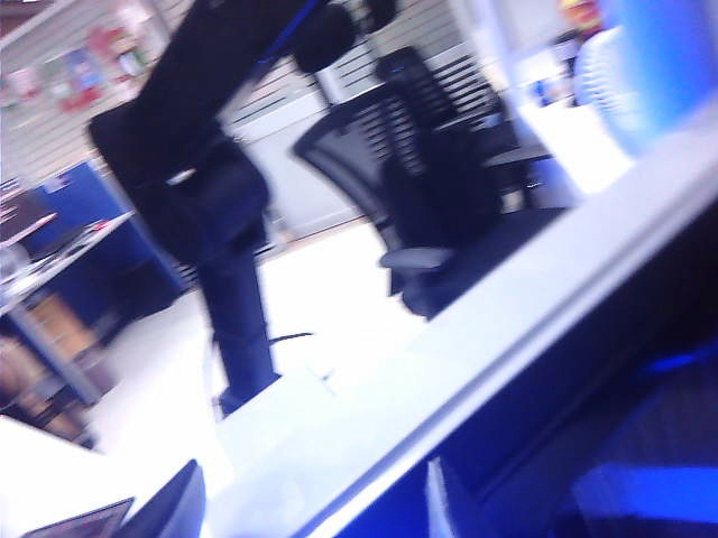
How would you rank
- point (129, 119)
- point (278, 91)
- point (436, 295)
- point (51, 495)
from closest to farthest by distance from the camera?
point (129, 119), point (51, 495), point (436, 295), point (278, 91)

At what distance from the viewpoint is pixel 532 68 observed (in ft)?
4.62

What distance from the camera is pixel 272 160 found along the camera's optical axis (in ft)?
11.44

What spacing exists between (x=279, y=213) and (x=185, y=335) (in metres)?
1.05

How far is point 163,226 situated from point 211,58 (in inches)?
5.21

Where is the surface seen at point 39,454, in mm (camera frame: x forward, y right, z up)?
(731, -466, -268)

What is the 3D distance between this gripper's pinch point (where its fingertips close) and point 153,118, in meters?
0.31

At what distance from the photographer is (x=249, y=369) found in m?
0.47

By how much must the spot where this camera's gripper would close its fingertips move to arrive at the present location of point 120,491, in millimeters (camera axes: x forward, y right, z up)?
(510, -281, -228)

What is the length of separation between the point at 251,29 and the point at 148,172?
0.14 metres

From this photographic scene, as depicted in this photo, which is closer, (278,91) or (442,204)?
(442,204)

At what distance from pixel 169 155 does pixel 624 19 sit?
1.113 ft

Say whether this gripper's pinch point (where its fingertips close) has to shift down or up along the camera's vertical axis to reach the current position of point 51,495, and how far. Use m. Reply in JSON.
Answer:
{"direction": "down", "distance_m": 0.251}

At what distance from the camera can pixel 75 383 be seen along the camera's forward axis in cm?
303.8

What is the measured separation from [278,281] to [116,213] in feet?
4.43

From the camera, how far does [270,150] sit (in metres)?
3.46

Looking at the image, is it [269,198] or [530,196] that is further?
[530,196]

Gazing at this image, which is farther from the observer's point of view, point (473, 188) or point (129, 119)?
point (473, 188)

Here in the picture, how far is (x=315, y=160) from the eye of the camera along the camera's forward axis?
140.6cm

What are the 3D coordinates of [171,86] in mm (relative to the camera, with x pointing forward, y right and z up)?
(317, -120, 111)

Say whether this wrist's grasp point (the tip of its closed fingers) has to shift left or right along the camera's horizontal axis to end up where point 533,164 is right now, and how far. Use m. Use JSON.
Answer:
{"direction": "right", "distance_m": 0.498}

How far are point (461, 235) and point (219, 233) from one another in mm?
1136

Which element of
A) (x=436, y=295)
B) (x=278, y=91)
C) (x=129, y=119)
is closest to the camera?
(x=129, y=119)

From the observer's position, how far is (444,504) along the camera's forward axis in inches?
3.31

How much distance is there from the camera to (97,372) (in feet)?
10.31

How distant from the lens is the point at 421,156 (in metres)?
1.42

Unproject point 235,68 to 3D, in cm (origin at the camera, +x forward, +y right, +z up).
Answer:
(28.8, -7.3, 11.1)
